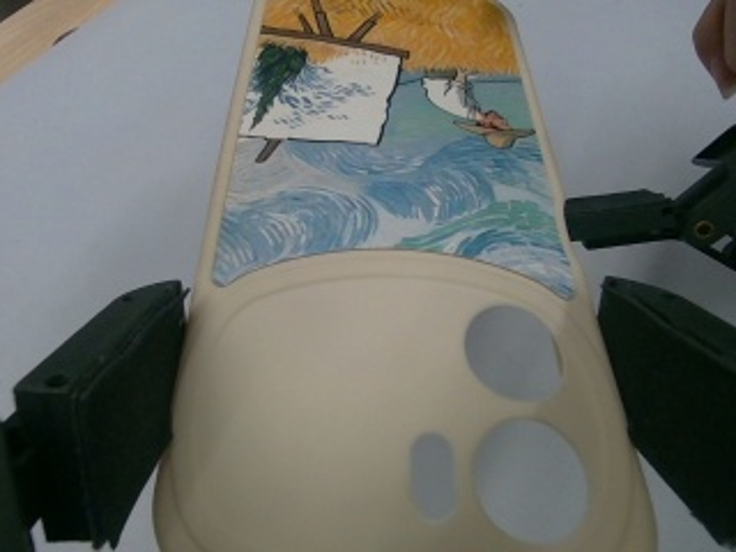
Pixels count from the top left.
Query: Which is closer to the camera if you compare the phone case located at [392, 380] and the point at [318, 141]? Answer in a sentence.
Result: Weighing the phone case located at [392, 380] against the point at [318, 141] for camera distance, the nearer is the phone case located at [392, 380].
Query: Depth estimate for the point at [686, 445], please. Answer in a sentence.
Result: The z-distance from the camera to the point at [686, 445] is 7.4 cm.
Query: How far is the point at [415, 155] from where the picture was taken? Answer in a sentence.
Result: The camera sees the point at [415, 155] at a depth of 10.8 cm.
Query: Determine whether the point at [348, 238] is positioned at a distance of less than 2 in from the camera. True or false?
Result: false
